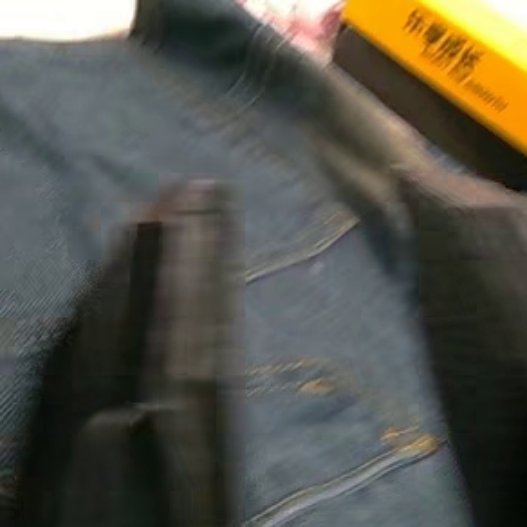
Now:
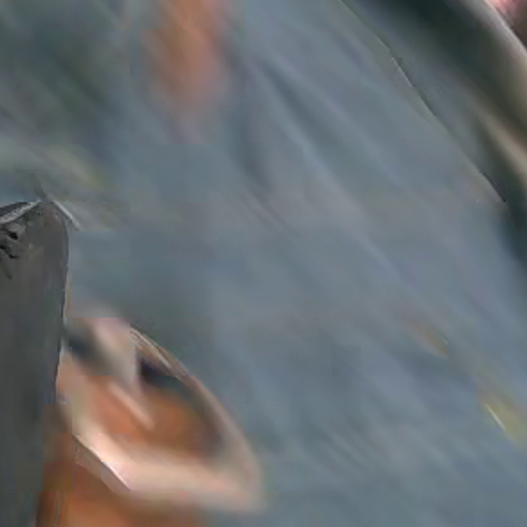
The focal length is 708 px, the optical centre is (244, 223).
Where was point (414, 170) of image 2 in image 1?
[267, 218]
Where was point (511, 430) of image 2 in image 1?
[423, 454]
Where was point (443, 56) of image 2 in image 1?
[270, 101]
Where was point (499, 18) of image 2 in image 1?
[311, 50]
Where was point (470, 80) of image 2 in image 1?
[302, 117]
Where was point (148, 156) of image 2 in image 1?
out of view
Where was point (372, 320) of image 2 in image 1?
[252, 384]
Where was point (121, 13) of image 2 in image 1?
out of view
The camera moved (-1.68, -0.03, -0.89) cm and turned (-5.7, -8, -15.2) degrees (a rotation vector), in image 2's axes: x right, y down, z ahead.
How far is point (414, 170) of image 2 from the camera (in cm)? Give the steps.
In image 1: (267, 218)
Lens distortion: small
Corrected for the turn = (267, 218) rotated by (5.7, 8, 15.2) degrees = (376, 167)
Shift in x = 376 - 414 = -38 px
Pixels from centre = 376 - 244 = 132 px
Depth = (focal length · move right - pixels from centre · move ahead) / shift = (708 · (-1.68) - 132 · (-0.89)) / (-38) = (-1189.44 - (-117.48)) / (-38) = -1071.96 / (-38) = 28.2 cm
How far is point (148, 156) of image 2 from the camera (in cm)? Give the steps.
In image 1: out of view, so can't triangulate
Depth ≈ 18.8 cm
